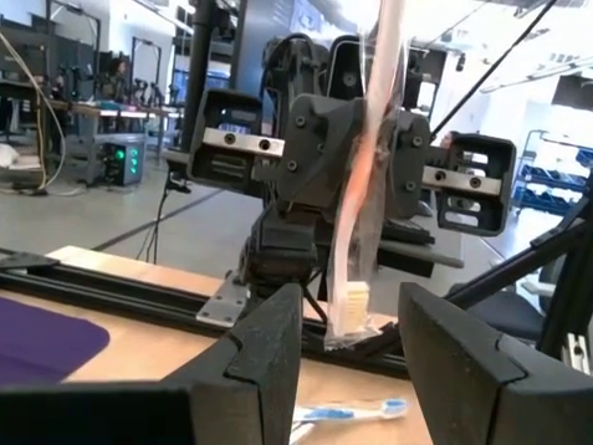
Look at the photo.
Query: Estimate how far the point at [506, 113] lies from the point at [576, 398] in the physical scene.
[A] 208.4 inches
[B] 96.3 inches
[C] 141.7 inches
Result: A
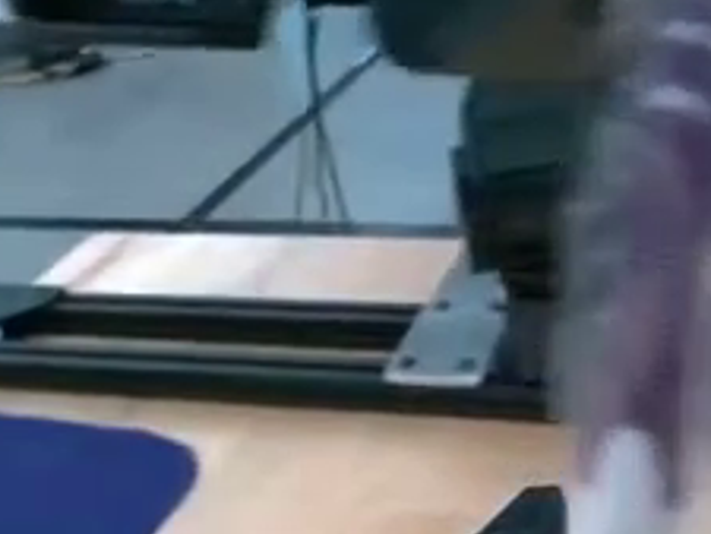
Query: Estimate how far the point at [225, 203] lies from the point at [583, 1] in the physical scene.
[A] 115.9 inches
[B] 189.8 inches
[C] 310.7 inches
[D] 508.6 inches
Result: A
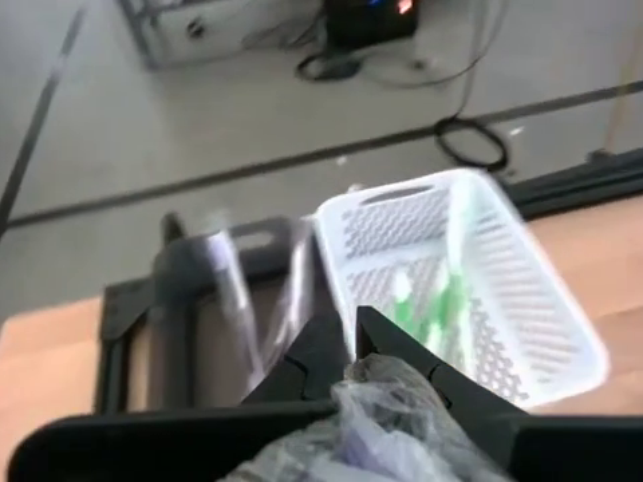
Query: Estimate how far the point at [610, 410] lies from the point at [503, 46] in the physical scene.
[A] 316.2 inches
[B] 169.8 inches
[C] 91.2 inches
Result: C
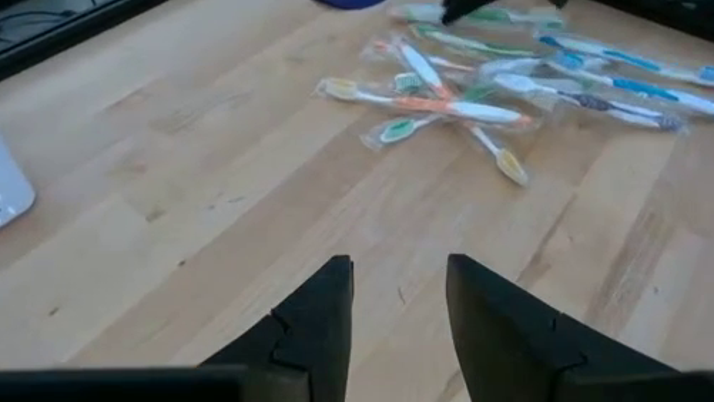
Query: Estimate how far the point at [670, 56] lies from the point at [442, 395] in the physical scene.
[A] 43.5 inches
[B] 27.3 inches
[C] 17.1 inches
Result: C
